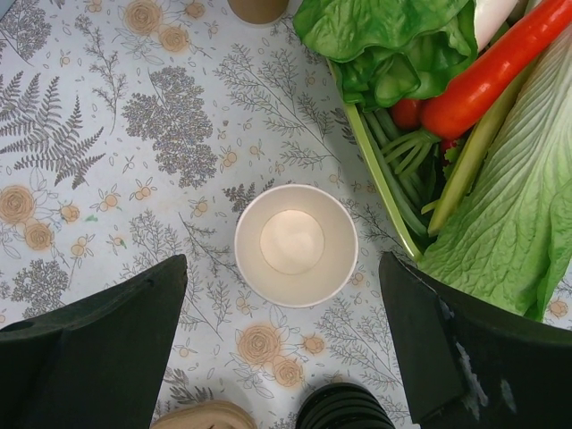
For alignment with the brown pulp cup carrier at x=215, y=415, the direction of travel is left.
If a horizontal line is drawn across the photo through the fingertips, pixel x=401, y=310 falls below it.
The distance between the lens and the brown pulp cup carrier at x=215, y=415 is 29.7 cm.
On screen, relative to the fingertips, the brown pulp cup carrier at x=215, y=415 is lower.
